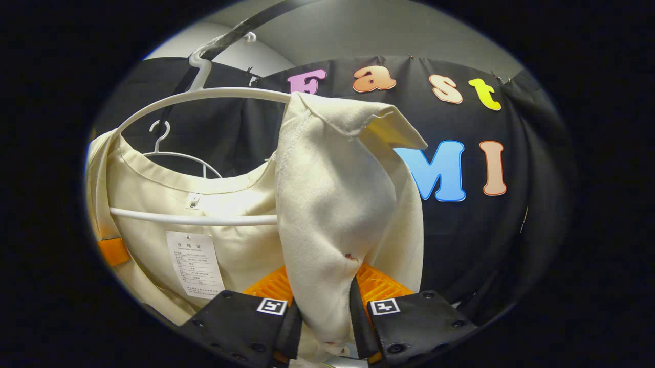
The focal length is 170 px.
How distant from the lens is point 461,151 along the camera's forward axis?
522mm

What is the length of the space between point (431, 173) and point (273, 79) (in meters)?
1.18

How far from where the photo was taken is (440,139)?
21.97 inches

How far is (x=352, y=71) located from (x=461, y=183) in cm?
84.9

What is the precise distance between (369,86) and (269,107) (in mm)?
626

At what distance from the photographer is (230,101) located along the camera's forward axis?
835mm

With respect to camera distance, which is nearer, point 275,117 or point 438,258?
point 438,258

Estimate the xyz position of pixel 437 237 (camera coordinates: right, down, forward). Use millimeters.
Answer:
(483, 253, 577)

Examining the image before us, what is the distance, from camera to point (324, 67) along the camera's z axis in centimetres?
72.2

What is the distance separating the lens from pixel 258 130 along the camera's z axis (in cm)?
90.5

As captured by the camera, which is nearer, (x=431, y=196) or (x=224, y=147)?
(x=431, y=196)

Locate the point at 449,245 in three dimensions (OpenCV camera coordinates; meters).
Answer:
(0.556, 0.304, 0.556)

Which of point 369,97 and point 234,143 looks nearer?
point 369,97

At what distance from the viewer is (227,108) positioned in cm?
82.8

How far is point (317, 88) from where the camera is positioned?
2.441ft

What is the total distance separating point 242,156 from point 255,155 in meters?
0.11

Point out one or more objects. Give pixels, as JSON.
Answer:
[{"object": "white label", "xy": [194, 263]}, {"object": "cream garment", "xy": [332, 205]}, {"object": "white hanger", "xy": [198, 93]}]

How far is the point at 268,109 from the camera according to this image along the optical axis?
882 millimetres
